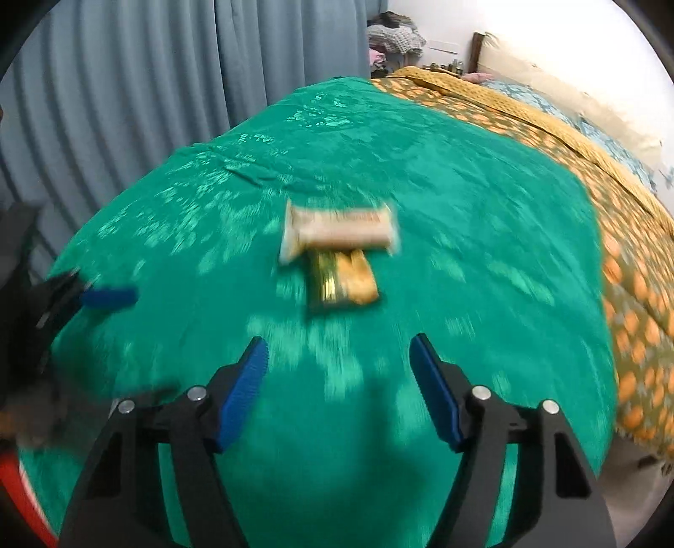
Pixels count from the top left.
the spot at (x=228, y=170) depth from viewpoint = 30 centimeters
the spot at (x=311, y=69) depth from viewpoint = 120 centimeters
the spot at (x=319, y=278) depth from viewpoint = 17 centimeters
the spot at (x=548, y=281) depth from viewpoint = 19 centimeters
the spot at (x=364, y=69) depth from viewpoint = 137 centimeters
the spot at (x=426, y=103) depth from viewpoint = 55 centimeters
